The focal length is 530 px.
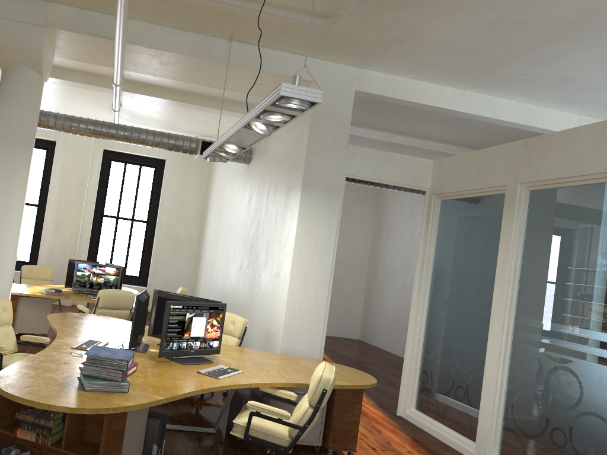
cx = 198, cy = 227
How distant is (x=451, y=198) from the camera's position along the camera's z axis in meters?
6.62

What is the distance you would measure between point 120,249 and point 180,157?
327 inches

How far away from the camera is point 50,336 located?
6.34 m

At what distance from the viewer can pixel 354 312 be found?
1417 cm

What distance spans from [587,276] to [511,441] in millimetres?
1792

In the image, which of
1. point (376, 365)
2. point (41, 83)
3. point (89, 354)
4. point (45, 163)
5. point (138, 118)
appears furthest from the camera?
point (45, 163)

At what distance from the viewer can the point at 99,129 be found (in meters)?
9.05

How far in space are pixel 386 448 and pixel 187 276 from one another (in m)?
8.30

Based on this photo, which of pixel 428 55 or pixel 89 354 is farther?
pixel 428 55

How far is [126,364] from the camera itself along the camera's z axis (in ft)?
11.9

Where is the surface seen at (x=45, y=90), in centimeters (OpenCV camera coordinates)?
(-299, -268, 1029)

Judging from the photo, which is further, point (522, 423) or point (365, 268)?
point (365, 268)

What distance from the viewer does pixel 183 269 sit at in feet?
44.0

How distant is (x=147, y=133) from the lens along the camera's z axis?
9.18 metres

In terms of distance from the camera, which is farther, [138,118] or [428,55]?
[138,118]

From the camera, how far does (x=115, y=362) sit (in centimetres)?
361

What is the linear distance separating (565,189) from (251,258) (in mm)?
4504

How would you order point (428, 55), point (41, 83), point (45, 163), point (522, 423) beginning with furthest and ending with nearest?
point (45, 163) → point (41, 83) → point (428, 55) → point (522, 423)

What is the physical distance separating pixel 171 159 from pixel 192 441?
9280 millimetres

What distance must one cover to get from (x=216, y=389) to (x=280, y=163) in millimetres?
4365

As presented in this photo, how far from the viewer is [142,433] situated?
4.10 meters

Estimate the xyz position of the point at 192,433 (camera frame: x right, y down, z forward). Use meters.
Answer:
(-0.05, 2.01, 5.13)

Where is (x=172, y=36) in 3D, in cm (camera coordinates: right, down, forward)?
(-32, -235, 646)
